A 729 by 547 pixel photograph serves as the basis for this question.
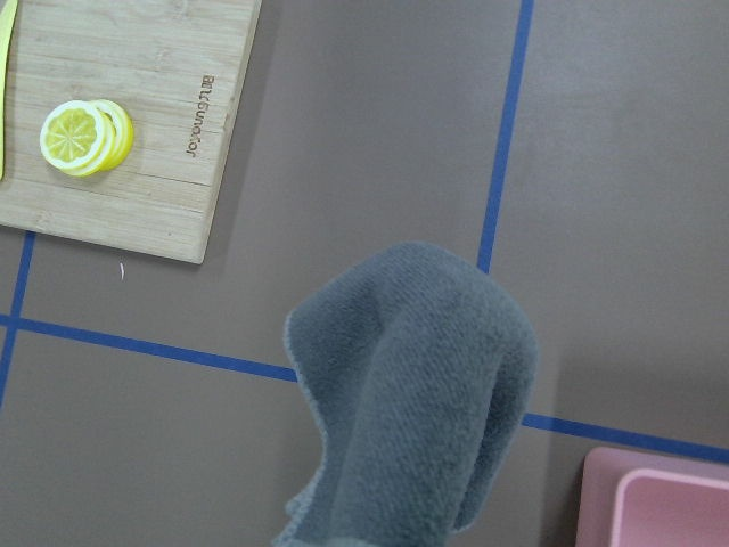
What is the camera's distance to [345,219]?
43.1 cm

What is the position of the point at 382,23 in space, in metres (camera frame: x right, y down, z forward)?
(0.014, -0.209, 0.443)

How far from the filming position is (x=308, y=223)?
435 millimetres

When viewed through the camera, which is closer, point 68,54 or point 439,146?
point 439,146

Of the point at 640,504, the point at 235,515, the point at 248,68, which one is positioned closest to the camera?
the point at 640,504

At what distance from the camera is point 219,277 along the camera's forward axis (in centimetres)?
44.2

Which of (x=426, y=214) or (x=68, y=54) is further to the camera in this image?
(x=68, y=54)

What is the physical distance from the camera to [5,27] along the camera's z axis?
1.559 feet

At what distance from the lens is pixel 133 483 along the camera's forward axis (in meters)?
0.436

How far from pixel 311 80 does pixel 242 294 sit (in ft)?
0.624

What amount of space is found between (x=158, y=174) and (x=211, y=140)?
0.053 meters

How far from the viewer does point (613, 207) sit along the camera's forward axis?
0.401 metres

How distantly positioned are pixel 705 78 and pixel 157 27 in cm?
44.8

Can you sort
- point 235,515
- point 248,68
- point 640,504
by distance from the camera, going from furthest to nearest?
point 248,68 → point 235,515 → point 640,504

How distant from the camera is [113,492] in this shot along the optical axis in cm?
43.8

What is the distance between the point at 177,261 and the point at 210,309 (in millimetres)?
51

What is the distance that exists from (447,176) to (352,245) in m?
0.094

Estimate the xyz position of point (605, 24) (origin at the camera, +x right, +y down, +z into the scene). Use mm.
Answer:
(189, -196, 415)

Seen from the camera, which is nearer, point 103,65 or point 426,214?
point 426,214

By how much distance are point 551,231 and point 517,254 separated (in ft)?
0.102

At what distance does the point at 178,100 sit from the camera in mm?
446

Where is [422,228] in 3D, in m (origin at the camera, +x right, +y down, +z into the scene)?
(0.045, -0.035, 0.421)

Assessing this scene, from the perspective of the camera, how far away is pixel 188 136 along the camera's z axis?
1.447 ft
